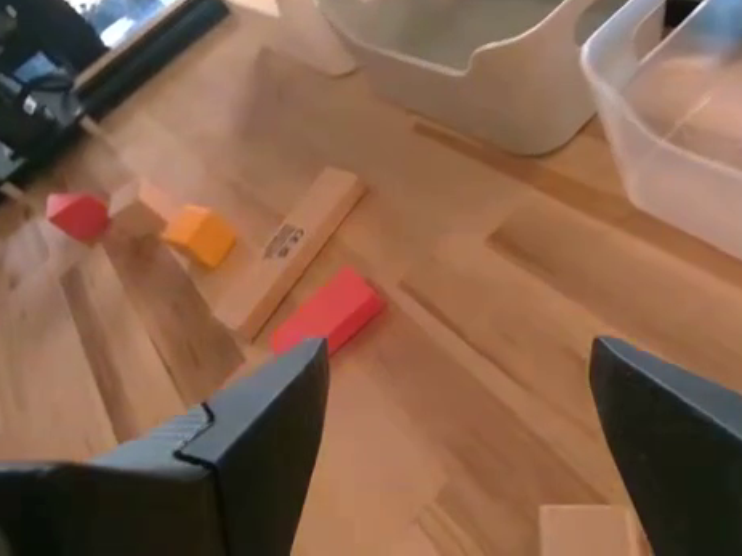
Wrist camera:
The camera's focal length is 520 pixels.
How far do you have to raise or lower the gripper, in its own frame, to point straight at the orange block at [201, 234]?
44 millimeters down
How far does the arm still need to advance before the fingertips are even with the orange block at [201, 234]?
235 millimeters
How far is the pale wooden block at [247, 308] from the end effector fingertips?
232 millimeters
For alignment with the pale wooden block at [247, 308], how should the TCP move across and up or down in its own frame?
112 millimeters left; 76 millimeters down
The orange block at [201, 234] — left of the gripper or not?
yes
